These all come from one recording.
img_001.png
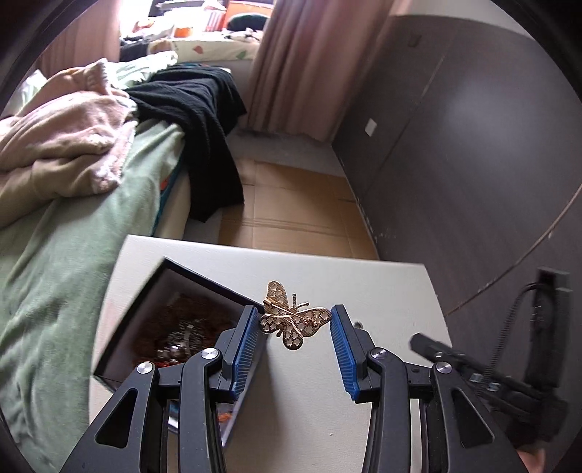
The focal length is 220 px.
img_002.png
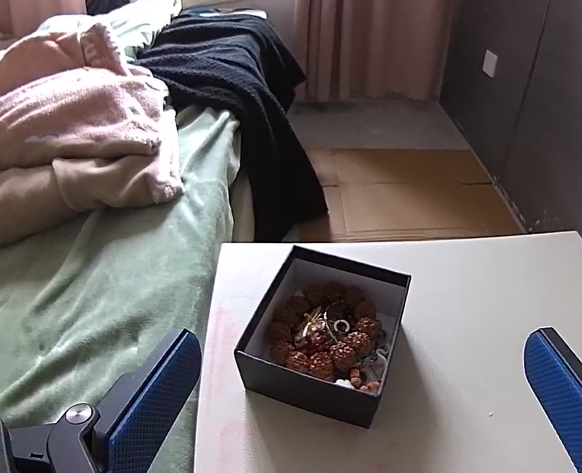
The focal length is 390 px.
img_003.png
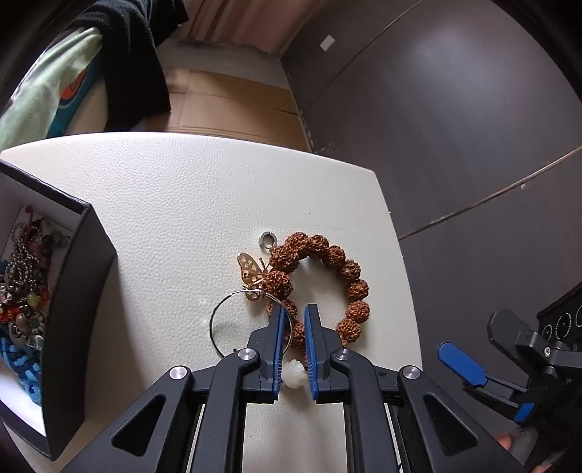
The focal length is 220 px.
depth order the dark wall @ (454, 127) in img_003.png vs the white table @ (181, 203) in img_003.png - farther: dark wall
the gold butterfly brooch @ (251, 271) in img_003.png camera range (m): 0.140
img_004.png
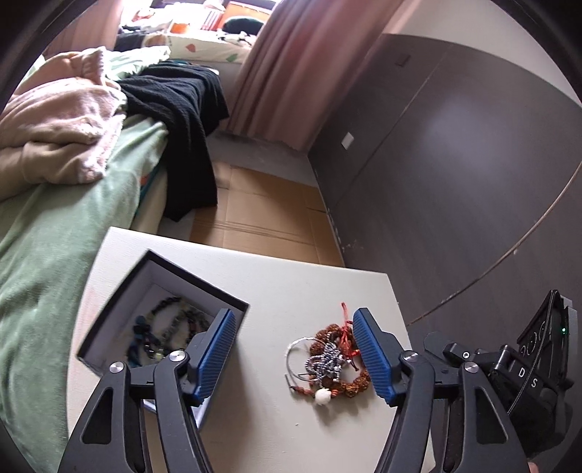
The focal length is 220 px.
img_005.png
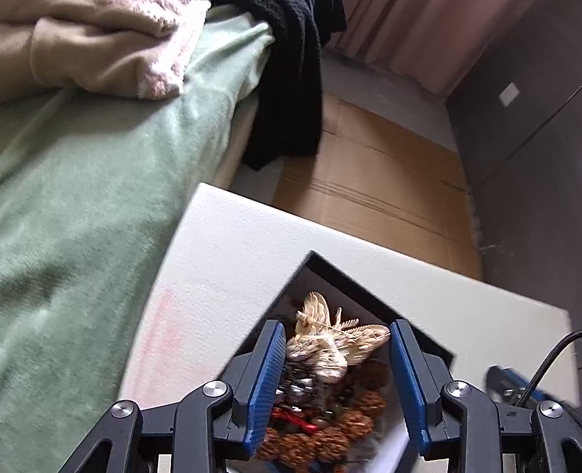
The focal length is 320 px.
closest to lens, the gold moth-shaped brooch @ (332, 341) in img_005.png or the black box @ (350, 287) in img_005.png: gold moth-shaped brooch
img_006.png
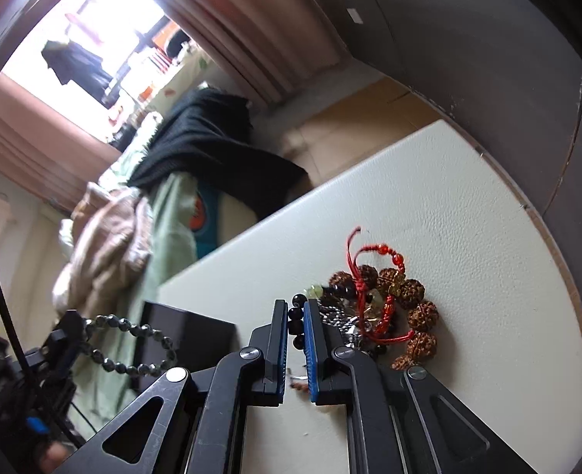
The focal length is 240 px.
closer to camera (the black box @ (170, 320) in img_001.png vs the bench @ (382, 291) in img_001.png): black box
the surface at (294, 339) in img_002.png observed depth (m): 0.297
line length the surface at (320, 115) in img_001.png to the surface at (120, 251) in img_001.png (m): 1.439
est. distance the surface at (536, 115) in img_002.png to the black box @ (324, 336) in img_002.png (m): 1.016
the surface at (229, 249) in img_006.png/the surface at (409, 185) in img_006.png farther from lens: surface at (229, 249) in img_006.png
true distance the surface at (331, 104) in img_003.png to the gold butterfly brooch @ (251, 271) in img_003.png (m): 0.909
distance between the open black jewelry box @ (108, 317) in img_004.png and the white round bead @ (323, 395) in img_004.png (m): 0.206
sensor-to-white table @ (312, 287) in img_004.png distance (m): 0.292
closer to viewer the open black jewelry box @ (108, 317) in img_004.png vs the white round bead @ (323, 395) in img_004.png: open black jewelry box
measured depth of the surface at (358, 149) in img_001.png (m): 1.166
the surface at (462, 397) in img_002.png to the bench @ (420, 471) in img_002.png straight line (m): 0.075
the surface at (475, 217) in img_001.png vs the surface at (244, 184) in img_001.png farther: surface at (244, 184) in img_001.png
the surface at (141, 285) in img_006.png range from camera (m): 0.388
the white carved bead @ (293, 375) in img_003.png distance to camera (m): 0.119
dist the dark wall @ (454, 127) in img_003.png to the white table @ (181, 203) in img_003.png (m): 0.624
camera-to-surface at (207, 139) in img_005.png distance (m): 0.284
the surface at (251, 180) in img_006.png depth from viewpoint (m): 0.761
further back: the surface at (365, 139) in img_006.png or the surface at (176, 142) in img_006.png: surface at (365, 139) in img_006.png
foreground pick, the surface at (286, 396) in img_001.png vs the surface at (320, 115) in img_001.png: surface at (286, 396) in img_001.png
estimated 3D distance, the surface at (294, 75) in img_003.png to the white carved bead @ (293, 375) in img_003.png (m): 1.360
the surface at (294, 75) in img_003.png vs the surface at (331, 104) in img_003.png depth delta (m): 0.197
